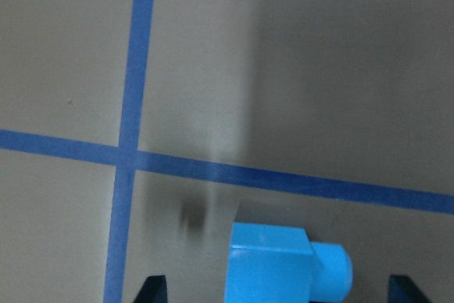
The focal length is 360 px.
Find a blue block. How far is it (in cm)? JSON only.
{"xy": [278, 271], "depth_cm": 15.9}
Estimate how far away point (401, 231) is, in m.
0.189
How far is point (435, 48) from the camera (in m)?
0.178
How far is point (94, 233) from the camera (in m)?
0.191
